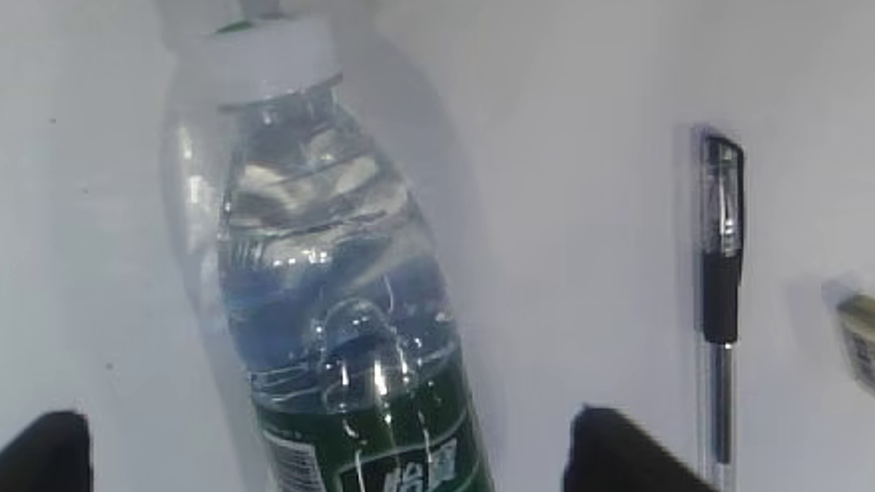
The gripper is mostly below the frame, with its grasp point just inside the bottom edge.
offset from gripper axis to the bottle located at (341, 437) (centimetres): right by 0.4, down by 6.6
